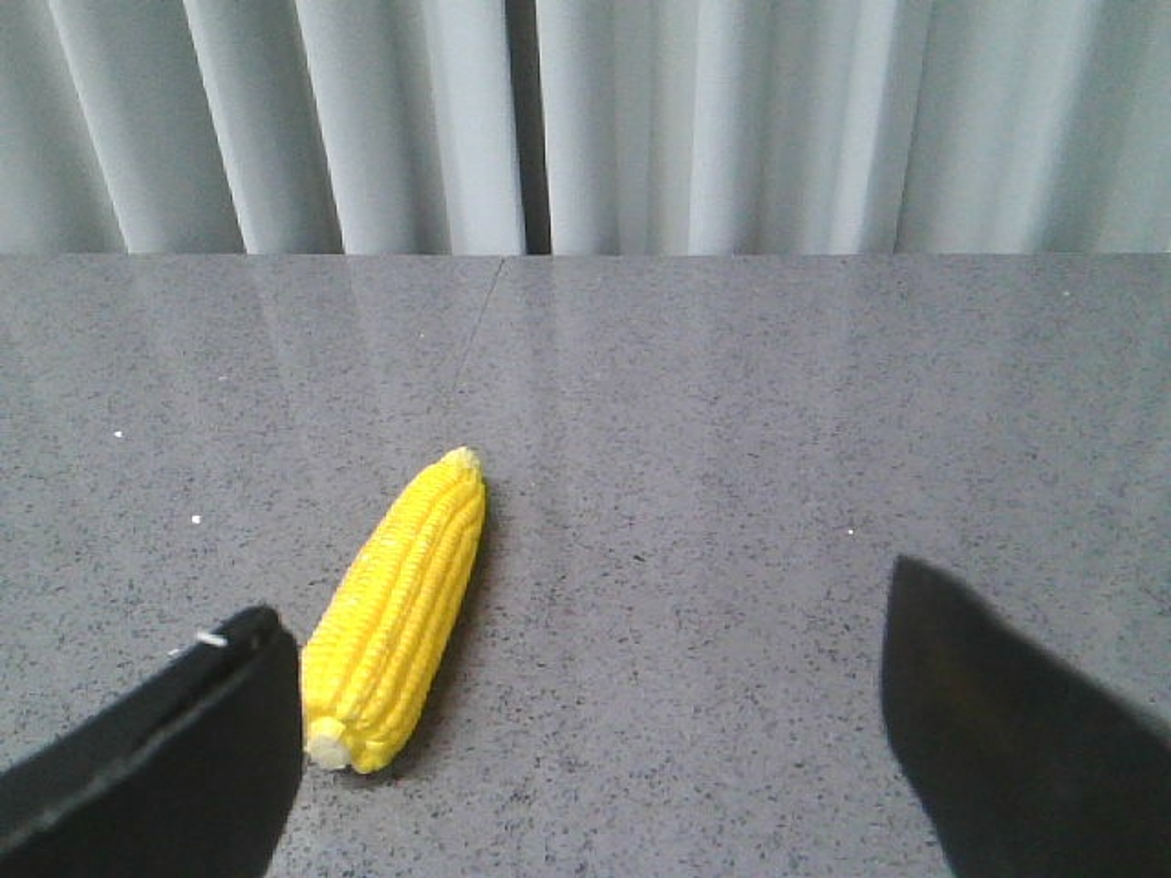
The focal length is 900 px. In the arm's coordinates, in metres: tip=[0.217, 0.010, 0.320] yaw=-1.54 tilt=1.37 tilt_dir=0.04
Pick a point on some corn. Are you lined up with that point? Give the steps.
Corn: pixel (372, 653)
Going straight down, the gripper lands: below the image
Error right in the image: about -0.093 m
Error up in the image: about 0.154 m
Image right, in the arm's axes = (cos(yaw), sin(yaw)) = (cos(-1.54), sin(-1.54)) = (0.031, -1.000)
Image up, in the arm's axes = (-sin(yaw), cos(yaw)) = (1.000, 0.031)
Move = error right * image right + error up * image up = -0.093 * (0.031, -1.000) + 0.154 * (1.000, 0.031) = (0.151, 0.098) m
Goal = tip + move = (0.217, 0.010) + (0.151, 0.098) = (0.368, 0.108) m
Length of the move = sqrt(0.151^2 + 0.098^2) = 0.180 m
Lined up (within 0.02 m)? 0.180 >= 0.02, so no
